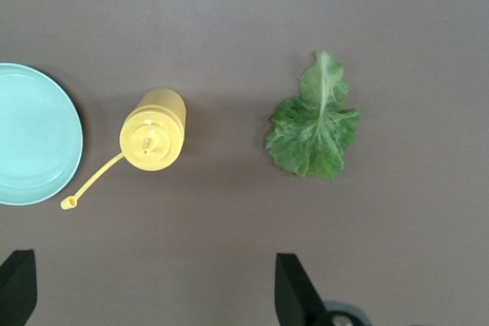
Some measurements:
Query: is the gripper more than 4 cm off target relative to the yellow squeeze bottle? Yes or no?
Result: No.
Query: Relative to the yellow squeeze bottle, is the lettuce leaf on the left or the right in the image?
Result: Right.
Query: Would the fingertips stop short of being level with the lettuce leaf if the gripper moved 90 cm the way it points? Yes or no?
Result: No.
